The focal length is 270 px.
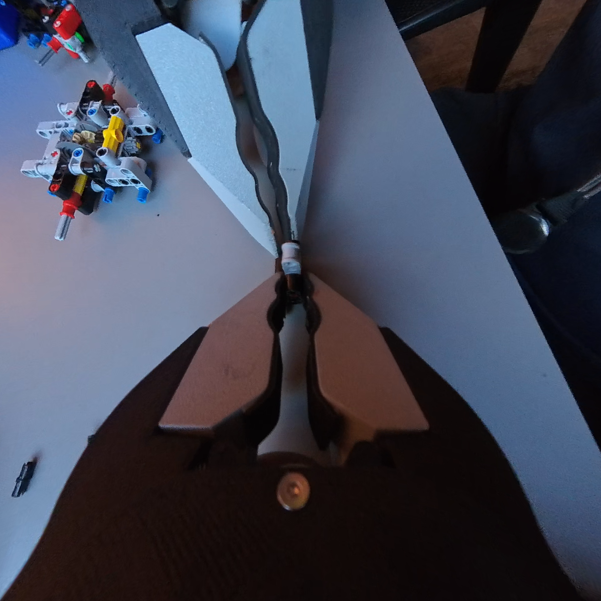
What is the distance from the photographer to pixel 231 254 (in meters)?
0.165

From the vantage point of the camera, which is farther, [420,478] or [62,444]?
[62,444]

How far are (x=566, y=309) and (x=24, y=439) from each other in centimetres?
35.8

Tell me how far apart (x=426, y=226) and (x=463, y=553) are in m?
0.144

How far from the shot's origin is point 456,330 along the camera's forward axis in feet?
0.457

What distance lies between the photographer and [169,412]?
2.64 inches

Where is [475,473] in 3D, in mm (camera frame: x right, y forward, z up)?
(36, 57, -35)

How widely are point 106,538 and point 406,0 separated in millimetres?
359

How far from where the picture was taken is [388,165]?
0.165 meters

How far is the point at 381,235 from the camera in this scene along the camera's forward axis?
15.6cm

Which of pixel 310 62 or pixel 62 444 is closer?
pixel 310 62

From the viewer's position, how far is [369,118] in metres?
0.175

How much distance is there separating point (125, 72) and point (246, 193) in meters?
0.059

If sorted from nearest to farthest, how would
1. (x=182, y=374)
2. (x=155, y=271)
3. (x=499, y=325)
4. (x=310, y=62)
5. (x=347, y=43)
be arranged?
(x=182, y=374)
(x=310, y=62)
(x=499, y=325)
(x=155, y=271)
(x=347, y=43)

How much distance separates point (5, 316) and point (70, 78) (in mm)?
196

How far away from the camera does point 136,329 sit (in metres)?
0.161

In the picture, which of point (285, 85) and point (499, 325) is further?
point (499, 325)

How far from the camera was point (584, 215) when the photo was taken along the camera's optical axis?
168mm

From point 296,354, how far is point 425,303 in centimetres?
7.3

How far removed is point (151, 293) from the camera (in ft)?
0.543

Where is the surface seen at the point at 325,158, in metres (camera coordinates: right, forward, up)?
(0.016, 0.172, 0.089)

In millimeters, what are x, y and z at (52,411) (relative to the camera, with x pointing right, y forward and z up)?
(-144, 156, -64)

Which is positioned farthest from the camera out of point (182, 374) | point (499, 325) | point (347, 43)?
point (347, 43)
